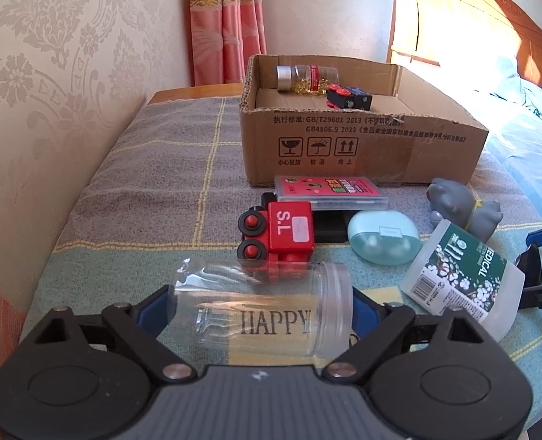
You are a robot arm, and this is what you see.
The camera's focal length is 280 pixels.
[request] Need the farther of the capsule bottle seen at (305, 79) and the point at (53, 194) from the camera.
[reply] capsule bottle seen at (305, 79)
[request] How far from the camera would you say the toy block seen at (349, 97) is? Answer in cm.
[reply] 33.2
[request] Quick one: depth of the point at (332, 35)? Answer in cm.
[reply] 122.0
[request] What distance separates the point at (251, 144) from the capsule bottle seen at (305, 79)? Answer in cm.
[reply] 22.0
